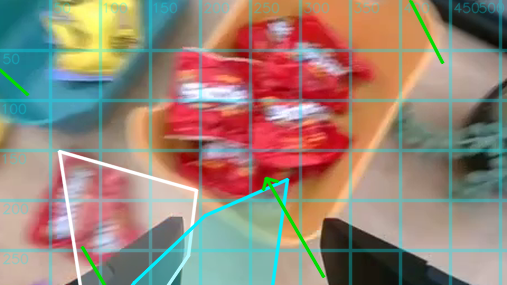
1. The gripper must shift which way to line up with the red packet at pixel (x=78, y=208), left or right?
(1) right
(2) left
2
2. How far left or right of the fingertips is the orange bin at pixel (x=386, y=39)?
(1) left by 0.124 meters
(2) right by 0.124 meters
2
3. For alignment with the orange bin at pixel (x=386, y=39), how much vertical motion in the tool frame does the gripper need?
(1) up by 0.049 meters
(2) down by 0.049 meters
1
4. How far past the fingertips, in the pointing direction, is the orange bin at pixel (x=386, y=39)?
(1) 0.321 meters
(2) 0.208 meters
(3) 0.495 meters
2
